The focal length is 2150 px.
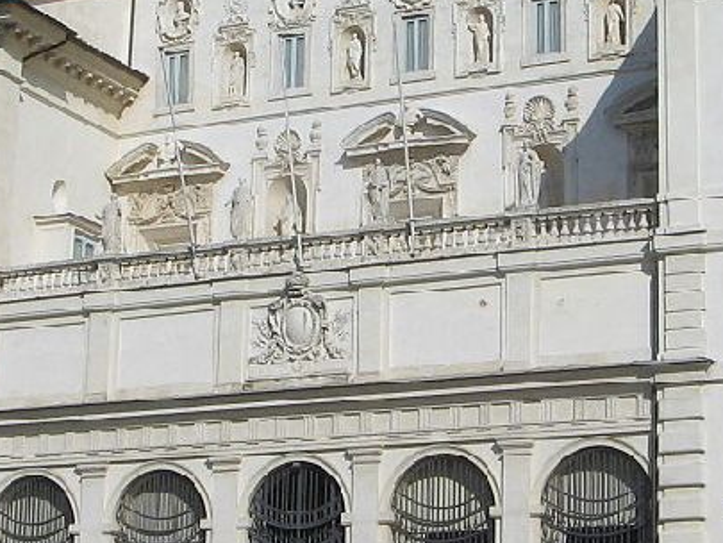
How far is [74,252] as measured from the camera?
46.1 meters

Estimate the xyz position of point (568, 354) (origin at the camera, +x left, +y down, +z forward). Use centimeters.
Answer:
(-370, 148, 3830)

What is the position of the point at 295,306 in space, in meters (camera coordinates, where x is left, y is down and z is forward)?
(1.25, 0.66, 40.98)

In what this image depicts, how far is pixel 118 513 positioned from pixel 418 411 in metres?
6.68

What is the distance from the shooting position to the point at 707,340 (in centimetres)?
3679

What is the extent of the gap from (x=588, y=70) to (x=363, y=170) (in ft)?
17.5

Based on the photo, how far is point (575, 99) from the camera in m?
43.9

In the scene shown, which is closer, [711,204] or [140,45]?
[711,204]

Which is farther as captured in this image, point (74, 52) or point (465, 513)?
point (74, 52)

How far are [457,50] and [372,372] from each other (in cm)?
889

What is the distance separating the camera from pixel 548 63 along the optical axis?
146 feet

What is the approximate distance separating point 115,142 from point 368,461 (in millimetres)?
12540

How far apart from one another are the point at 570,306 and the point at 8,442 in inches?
477

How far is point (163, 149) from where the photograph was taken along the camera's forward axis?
48.2 meters

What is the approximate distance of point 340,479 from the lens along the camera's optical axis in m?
39.9

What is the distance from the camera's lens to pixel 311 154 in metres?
46.6

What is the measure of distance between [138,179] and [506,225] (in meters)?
11.5

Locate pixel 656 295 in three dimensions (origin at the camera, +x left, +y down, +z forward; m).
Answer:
(-5.17, 0.42, 37.66)

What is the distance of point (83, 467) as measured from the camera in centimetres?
4246

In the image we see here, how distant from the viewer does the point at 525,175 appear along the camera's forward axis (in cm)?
4372
